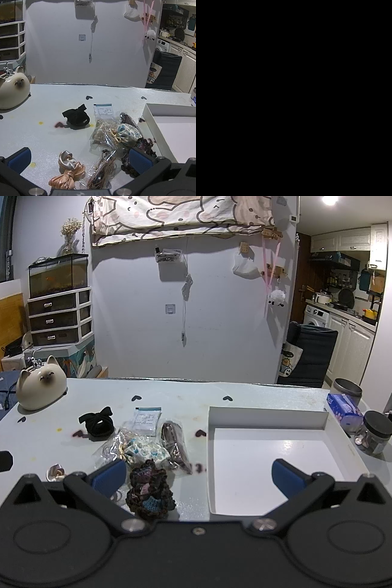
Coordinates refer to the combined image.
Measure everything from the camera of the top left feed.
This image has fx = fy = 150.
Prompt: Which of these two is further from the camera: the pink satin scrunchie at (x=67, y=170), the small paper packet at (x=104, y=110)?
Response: the small paper packet

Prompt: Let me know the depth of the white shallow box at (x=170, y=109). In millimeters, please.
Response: 519 millimeters

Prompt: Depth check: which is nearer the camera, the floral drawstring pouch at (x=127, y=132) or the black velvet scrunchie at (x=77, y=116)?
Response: the floral drawstring pouch

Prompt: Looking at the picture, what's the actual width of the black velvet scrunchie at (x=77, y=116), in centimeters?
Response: 6.5 centimeters

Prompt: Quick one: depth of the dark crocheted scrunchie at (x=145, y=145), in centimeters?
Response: 32.9 centimeters

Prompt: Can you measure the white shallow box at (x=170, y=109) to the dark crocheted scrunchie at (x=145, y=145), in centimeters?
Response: 29.6 centimeters

